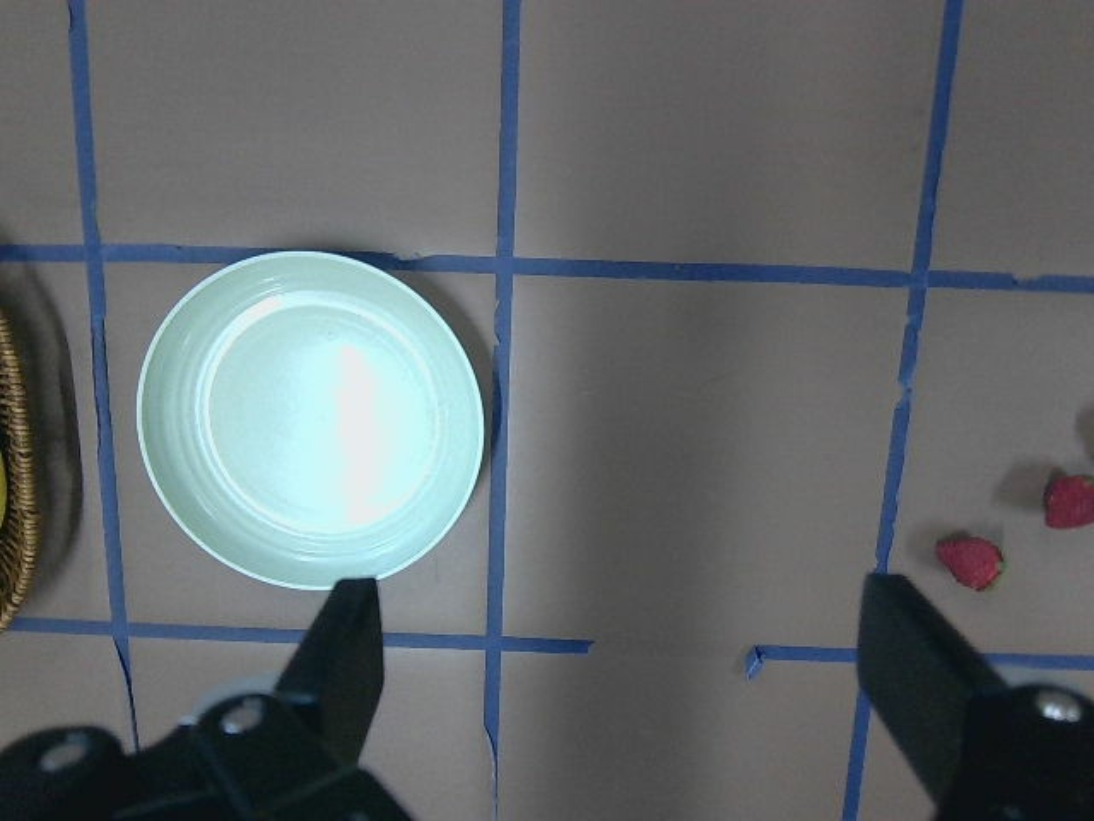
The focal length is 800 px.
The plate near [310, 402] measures 193 millimetres across.
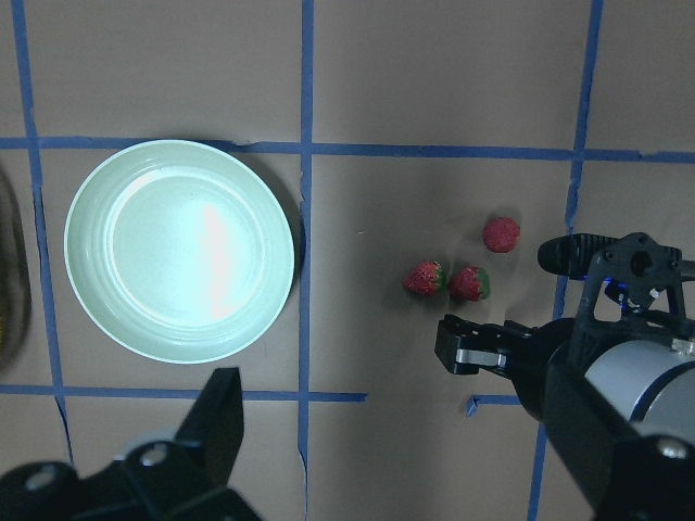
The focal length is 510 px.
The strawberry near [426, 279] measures 32 millimetres across.
